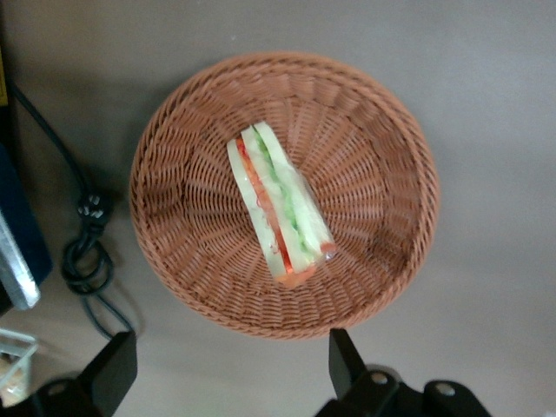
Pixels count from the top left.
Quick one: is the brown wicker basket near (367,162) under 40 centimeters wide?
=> yep
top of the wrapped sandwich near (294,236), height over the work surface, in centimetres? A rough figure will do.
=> 13
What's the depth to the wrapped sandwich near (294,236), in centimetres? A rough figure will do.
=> 26
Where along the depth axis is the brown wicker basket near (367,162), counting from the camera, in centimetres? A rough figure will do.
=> 34
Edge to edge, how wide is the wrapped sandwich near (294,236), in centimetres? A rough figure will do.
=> 5
